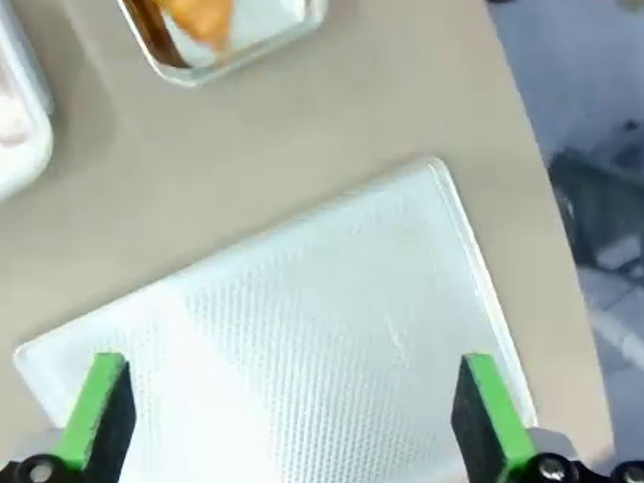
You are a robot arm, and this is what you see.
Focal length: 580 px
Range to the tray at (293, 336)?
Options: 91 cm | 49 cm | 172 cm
49 cm

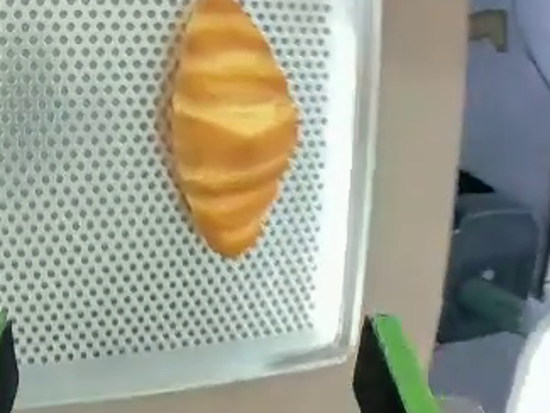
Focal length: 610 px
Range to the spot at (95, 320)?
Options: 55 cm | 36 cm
36 cm

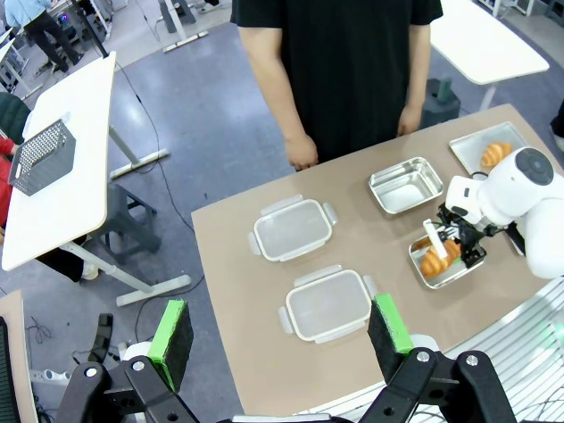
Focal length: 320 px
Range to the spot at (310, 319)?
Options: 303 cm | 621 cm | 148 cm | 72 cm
72 cm

